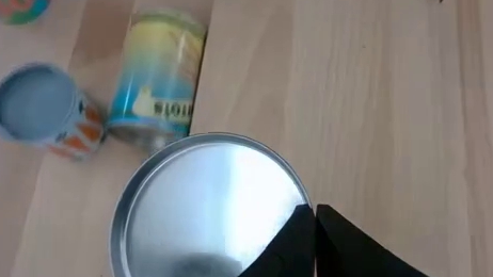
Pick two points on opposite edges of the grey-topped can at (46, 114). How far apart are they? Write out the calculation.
Physical size ≈ 6.2 cm
Edge pixels: (37, 146), (61, 70)
Size in pixels = √((61 − 37)² + (146 − 70)²) = 80 px
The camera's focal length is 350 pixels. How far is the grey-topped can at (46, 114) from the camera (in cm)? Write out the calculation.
Depth = focal length × physical size ÷ size in pixels = 350 × 6.2 ÷ 80 = 27.1 cm
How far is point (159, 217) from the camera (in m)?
0.109
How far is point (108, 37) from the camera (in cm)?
34.1
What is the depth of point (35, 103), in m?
0.266
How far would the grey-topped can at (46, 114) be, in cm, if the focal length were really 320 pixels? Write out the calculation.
Depth = focal length × physical size ÷ size in pixels = 320 × 6.2 ÷ 80 = 24.8 cm
